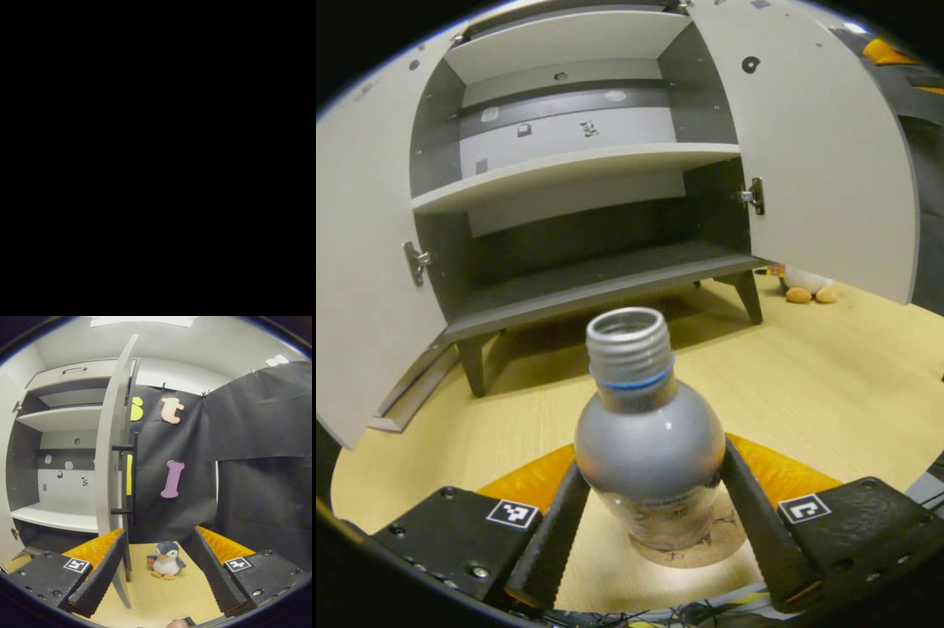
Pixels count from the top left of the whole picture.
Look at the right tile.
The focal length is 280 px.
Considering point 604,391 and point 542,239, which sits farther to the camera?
point 542,239

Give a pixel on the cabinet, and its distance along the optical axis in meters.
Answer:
[588, 288], 0.344 meters

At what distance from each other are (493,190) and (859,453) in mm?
547

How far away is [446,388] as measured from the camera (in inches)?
15.12

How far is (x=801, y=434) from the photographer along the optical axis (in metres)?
0.205

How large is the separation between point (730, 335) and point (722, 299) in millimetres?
143

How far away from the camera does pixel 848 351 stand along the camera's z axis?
29.2 cm

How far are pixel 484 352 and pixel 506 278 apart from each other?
0.170 metres

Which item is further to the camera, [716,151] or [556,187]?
[556,187]

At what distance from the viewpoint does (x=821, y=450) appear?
17.9 centimetres

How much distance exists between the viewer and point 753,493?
7.5cm

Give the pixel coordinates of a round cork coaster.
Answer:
[710, 545]

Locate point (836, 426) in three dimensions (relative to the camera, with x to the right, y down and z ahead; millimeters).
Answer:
(199, 127, 197)

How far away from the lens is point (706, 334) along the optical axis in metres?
0.410

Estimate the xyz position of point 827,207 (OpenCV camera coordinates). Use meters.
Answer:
(0.195, -0.126, 0.210)

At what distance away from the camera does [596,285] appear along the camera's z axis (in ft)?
1.148

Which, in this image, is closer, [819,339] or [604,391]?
[604,391]

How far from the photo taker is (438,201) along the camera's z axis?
0.249 metres

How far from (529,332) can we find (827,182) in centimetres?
54.8

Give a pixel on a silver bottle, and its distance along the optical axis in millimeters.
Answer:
(629, 348), 82 millimeters
